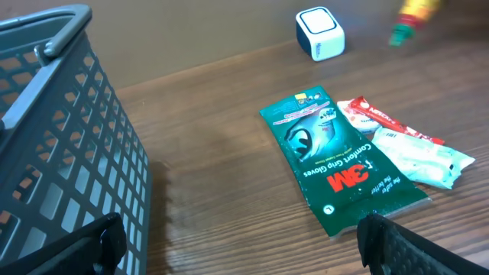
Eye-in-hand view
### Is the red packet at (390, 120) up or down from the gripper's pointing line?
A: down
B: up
A

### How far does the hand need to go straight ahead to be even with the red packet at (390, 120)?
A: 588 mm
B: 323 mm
B

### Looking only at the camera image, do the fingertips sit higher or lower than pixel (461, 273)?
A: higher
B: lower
A

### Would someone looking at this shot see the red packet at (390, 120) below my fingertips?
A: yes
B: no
B

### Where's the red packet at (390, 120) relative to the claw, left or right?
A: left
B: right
B

